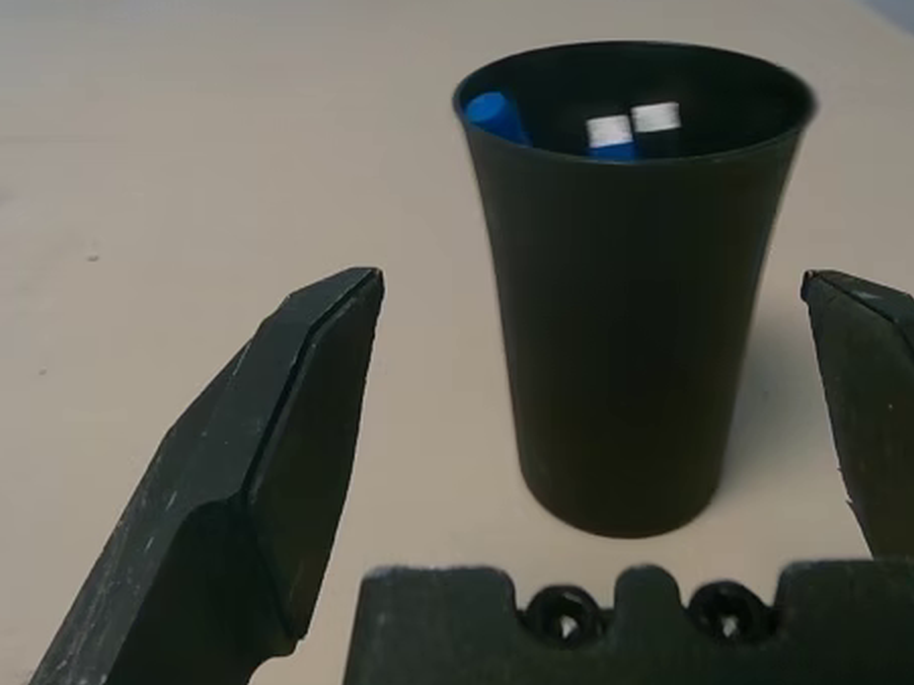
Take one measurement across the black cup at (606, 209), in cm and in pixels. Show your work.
True size: about 12.6 cm
Endpoints: (533, 495), (649, 44)
Size in the image = sqrt((649 - 533)^2 + (495 - 44)^2) = 466 px
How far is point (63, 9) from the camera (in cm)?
79.3
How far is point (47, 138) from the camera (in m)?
0.477
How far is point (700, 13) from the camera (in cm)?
69.1
